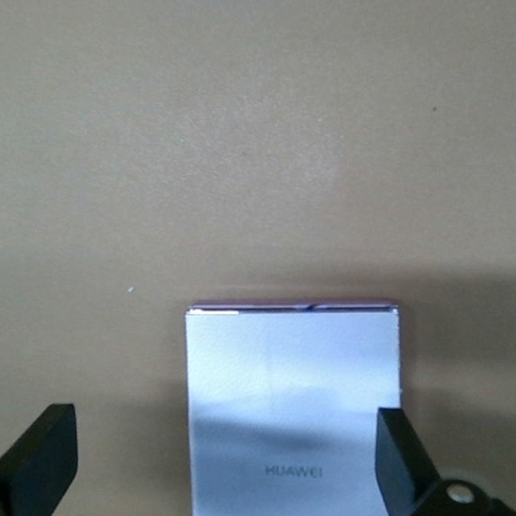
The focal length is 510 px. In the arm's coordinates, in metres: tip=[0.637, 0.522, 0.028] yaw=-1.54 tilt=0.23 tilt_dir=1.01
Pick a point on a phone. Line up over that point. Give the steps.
Phone: pixel (292, 419)
Going straight down, the gripper lands at: (239, 410)
Offset right in the picture ~ 0.018 m
Offset up in the picture ~ -0.004 m
Picture right, in the arm's axes = (cos(yaw), sin(yaw)) = (cos(-1.54), sin(-1.54)) = (0.031, -1.000)
Picture up, in the arm's axes = (-sin(yaw), cos(yaw)) = (1.000, 0.031)
Move = offset right * picture right + offset up * picture up = 0.018 * (0.031, -1.000) + (-0.004) * (1.000, 0.031) = (-0.003, -0.018) m
Goal = tip + move = (0.637, 0.522) + (-0.003, -0.018) = (0.634, 0.504) m
Length of the move = sqrt((-0.003)**2 + (-0.018)**2) = 0.018 m
Already lined up (within 0.02 m)? 0.018 < 0.02, so yes
